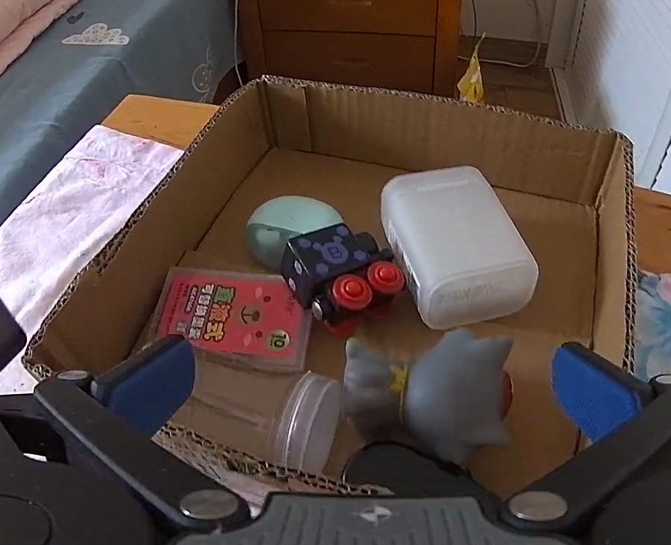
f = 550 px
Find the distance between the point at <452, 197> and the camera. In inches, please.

11.7in

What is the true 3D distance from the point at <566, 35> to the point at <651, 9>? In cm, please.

61.4cm

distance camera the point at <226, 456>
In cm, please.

19.8cm

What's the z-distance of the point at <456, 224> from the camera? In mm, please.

283mm

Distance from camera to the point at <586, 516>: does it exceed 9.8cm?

No

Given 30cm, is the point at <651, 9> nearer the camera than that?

No

